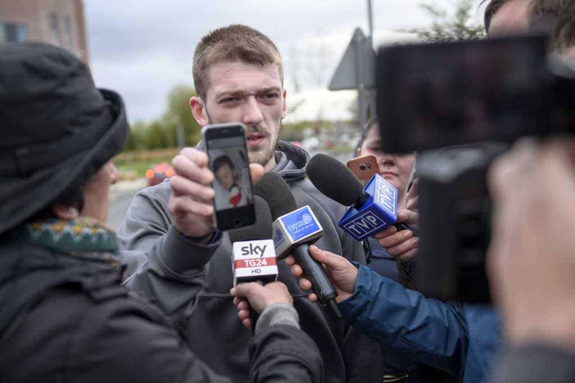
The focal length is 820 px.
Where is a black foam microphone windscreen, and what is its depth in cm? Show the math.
Location: (334, 180)
Edge pixels: (309, 160), (359, 198)
Size in the image = sqrt((359 - 309)^2 + (198 - 160)^2) = 63 px
Actual size ≈ 9.2 cm
Depth = focal length * actual size / size in the image = 820 * 9.2 / 63 = 119.7 cm
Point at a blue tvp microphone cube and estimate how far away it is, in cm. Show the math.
Location: (372, 210)
Edge pixels: (352, 236), (392, 185)
Size in the image = sqrt((392 - 352)^2 + (236 - 185)^2) = 65 px
Actual size ≈ 9.5 cm
Depth = focal length * actual size / size in the image = 820 * 9.5 / 65 = 119.8 cm
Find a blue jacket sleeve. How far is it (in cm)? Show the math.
Location: (408, 322)
Edge pixels: (354, 292), (465, 353)
Size in the image = sqrt((465 - 354)^2 + (353 - 292)^2) = 127 px
Actual size ≈ 17.7 cm
Depth = focal length * actual size / size in the image = 820 * 17.7 / 127 = 114.3 cm
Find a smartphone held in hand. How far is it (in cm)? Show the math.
Location: (229, 174)
Edge pixels: (222, 124), (236, 227)
Size in the image = sqrt((236 - 222)^2 + (227 - 124)^2) = 104 px
Actual size ≈ 13.0 cm
Depth = focal length * actual size / size in the image = 820 * 13.0 / 104 = 102.5 cm
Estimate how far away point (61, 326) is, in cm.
83.6
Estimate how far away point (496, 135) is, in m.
0.73
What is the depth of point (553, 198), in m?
0.67
